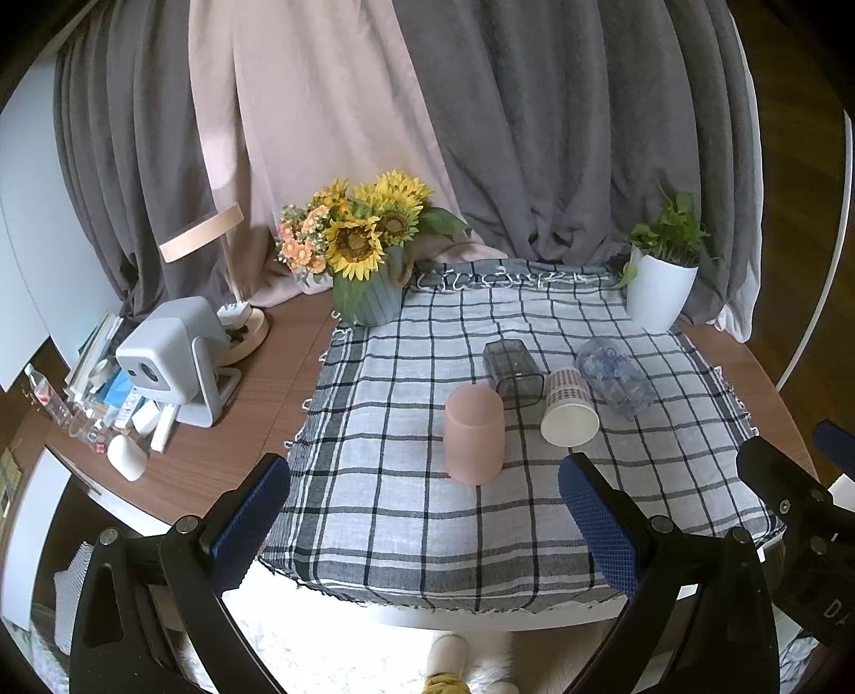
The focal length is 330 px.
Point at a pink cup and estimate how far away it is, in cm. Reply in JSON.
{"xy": [473, 442], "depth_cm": 31.1}
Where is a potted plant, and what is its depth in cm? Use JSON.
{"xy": [354, 239], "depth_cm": 44.0}
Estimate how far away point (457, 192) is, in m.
0.65
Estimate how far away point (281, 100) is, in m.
0.42
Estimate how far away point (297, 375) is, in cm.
54.3
